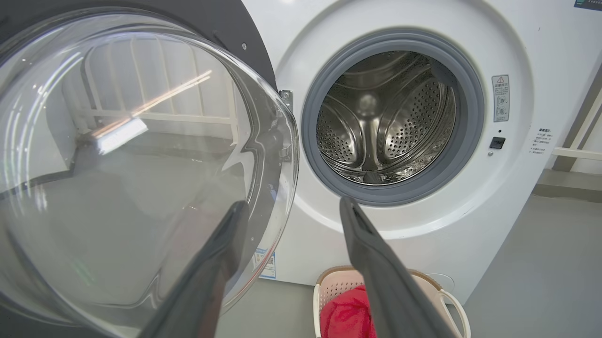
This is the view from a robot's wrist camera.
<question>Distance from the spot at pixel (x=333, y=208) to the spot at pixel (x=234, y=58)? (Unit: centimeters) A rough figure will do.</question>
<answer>39 centimeters</answer>
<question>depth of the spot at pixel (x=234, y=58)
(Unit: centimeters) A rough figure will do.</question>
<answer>25 centimeters</answer>
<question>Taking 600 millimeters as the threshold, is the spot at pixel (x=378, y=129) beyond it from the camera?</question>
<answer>yes</answer>
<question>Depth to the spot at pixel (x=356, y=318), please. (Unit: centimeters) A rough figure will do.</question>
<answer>46 centimeters</answer>
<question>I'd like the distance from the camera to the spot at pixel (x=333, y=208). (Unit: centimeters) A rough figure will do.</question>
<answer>54 centimeters</answer>
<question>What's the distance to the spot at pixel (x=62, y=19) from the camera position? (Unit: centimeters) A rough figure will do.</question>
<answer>14 centimeters</answer>
